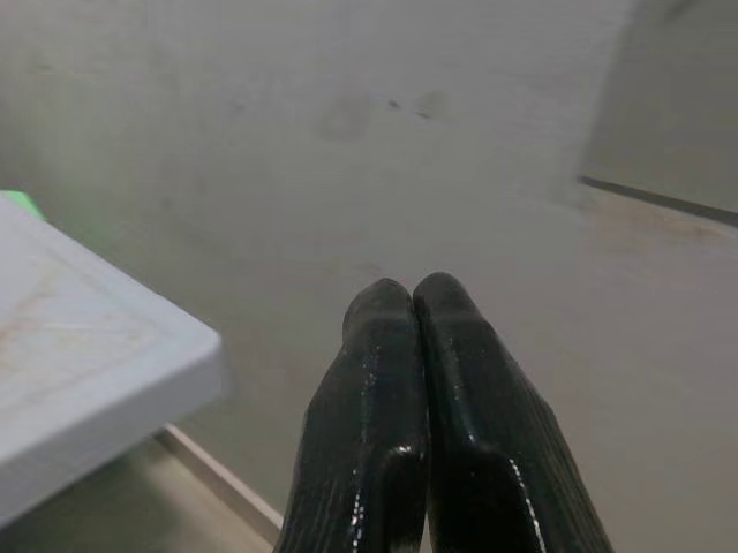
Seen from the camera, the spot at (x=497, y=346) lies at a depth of 71 millimeters.
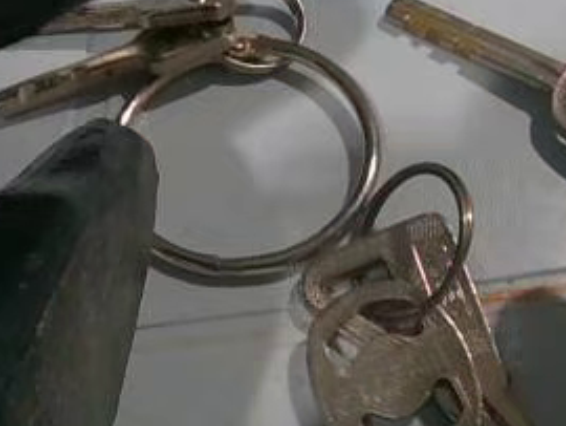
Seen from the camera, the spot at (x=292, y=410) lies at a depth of 111 millimeters.
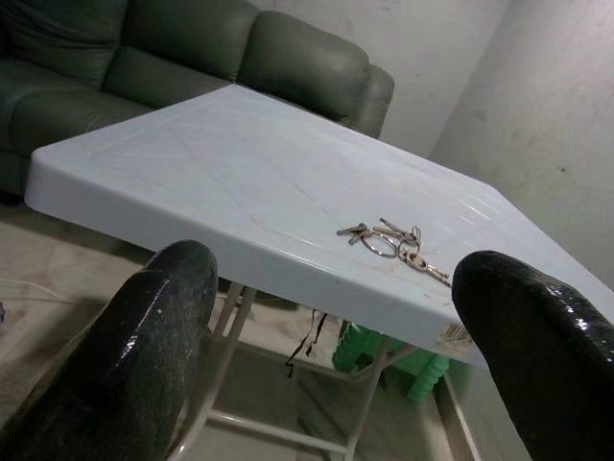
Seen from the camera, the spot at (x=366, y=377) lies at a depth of 965 millimeters.
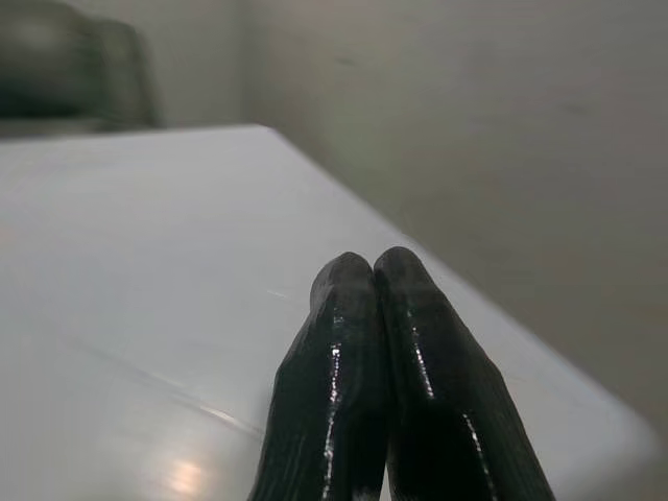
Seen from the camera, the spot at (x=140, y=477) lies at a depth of 185 millimeters.
